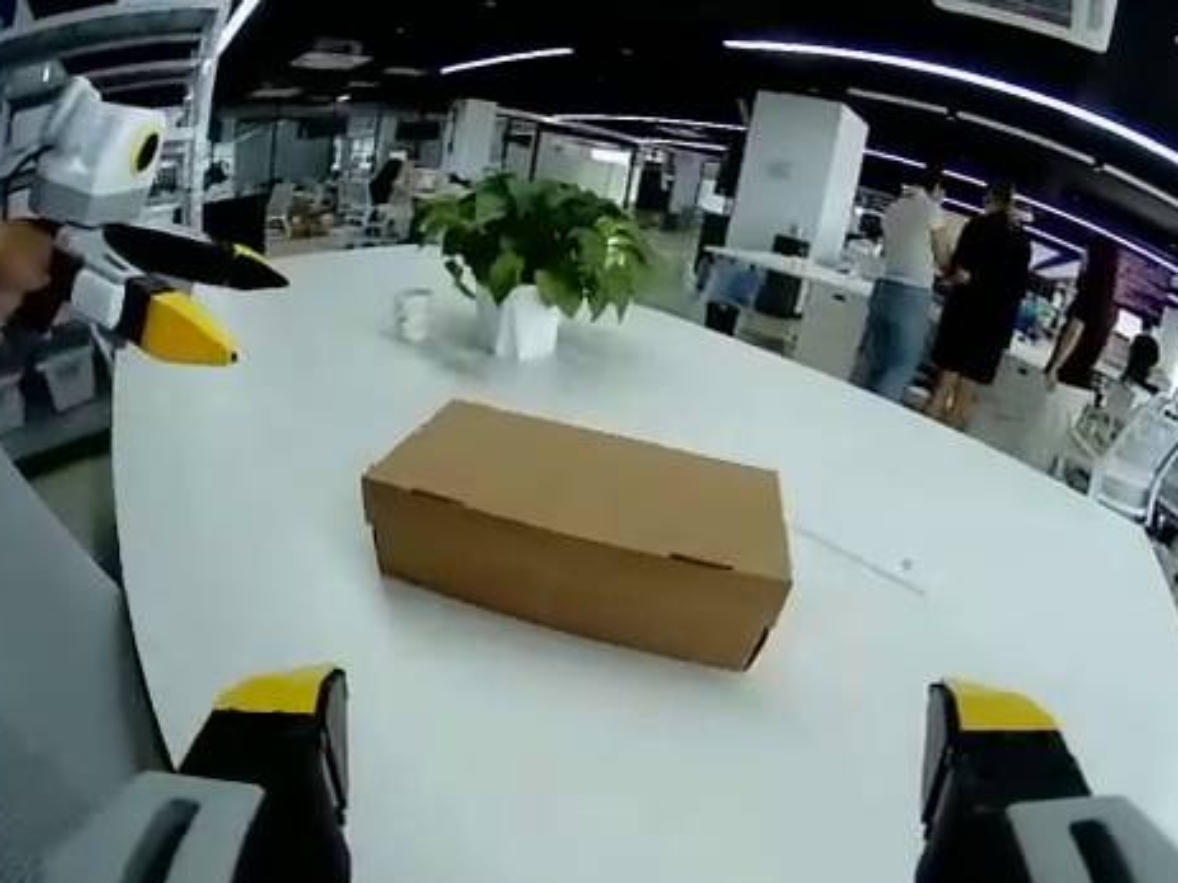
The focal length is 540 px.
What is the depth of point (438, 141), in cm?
597.2
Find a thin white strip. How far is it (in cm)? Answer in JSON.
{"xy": [881, 57], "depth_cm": 302.4}
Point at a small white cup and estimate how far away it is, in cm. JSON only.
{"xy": [410, 309], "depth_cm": 84.0}
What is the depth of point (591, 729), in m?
0.29
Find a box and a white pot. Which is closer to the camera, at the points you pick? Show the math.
Box: pixel (586, 533), depth: about 32.9 cm
White pot: pixel (520, 329), depth: about 83.3 cm
Comparison: 32.9 < 83.3
Closer: box
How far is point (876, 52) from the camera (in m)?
3.02
